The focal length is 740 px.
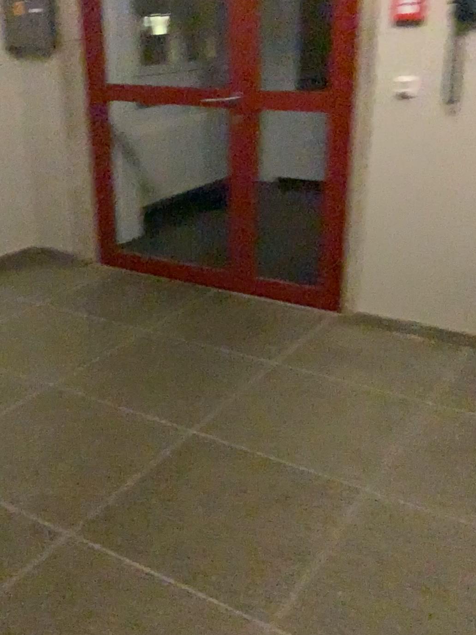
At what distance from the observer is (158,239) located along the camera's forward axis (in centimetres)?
486

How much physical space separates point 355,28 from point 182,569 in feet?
8.04

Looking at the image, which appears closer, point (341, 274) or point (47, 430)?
point (47, 430)

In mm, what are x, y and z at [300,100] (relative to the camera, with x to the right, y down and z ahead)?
(304, -1054, 3561)

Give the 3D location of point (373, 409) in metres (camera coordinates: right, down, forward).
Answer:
(0.53, 0.36, 2.92)

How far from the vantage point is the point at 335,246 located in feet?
12.1

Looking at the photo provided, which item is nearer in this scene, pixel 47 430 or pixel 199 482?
pixel 199 482

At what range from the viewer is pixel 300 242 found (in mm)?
4535

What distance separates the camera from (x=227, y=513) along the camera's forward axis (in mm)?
2318

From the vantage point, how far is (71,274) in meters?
4.36

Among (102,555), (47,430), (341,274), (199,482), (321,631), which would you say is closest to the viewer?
(321,631)

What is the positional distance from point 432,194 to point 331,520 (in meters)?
1.70

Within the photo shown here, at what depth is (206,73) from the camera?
14.9 feet

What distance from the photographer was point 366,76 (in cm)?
336

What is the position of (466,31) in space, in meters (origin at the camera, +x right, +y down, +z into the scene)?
(0.94, -1.18, 3.04)

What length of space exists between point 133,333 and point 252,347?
60cm

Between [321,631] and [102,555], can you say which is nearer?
[321,631]

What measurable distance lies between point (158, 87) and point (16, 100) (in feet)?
2.89

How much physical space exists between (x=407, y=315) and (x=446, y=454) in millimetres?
1120

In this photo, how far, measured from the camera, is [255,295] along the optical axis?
3.95 metres

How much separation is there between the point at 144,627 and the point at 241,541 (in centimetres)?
42

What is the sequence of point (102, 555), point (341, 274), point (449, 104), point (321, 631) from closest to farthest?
point (321, 631) → point (102, 555) → point (449, 104) → point (341, 274)

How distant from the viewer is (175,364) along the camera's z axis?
329cm
